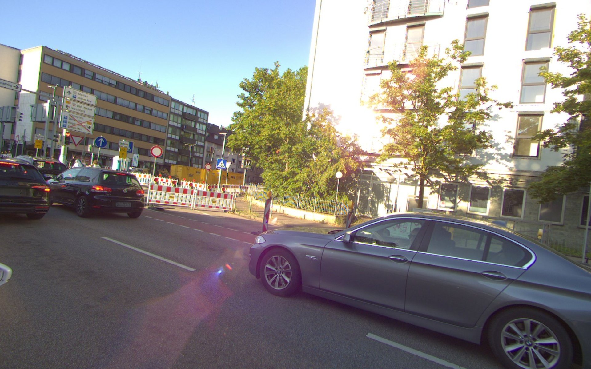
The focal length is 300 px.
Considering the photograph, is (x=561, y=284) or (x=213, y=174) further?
(x=213, y=174)

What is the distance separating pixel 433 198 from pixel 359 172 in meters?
4.85

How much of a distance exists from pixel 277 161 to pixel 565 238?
16413 millimetres

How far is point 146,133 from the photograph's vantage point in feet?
210

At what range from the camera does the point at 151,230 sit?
8.43 meters

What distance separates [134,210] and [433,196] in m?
15.9

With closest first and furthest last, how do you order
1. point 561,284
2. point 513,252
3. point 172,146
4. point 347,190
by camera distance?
1. point 561,284
2. point 513,252
3. point 347,190
4. point 172,146

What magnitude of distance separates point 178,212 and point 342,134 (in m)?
10.2

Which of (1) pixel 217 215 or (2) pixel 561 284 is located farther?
(1) pixel 217 215

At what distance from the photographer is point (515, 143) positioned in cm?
1642

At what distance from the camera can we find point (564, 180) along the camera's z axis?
468 inches

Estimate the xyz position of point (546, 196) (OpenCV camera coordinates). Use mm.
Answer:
(10874, 153, 13223)

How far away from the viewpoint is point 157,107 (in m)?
65.5

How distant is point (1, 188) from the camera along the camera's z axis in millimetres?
6406

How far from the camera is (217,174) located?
165 feet

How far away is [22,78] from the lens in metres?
49.7

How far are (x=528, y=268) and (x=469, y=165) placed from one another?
12.7 metres

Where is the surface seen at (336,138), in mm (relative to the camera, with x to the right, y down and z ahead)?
(2817, -3669, 21307)

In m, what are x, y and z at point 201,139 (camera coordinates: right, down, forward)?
(-24.31, -13.07, 77.49)

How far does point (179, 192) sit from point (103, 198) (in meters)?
6.38

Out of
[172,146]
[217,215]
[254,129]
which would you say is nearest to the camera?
[217,215]

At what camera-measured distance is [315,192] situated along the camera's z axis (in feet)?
58.4

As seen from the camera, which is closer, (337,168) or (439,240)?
(439,240)
